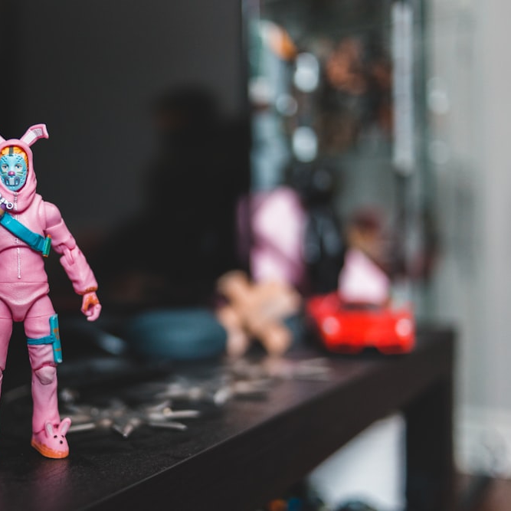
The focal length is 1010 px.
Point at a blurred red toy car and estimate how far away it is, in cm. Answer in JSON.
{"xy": [361, 325], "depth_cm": 79.6}
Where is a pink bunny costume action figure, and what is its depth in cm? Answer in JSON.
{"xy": [15, 289], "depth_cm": 48.0}
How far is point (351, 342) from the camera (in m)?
0.798
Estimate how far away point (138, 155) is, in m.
0.796
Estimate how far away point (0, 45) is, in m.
0.655
